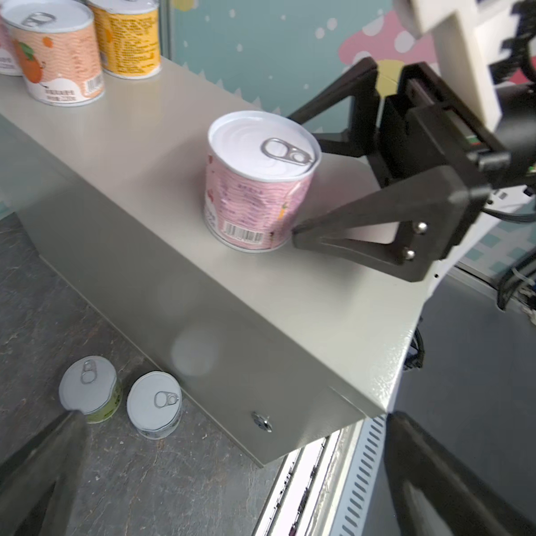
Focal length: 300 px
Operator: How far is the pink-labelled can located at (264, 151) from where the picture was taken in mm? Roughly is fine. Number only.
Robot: 194
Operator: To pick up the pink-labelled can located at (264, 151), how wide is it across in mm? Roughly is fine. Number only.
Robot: 67
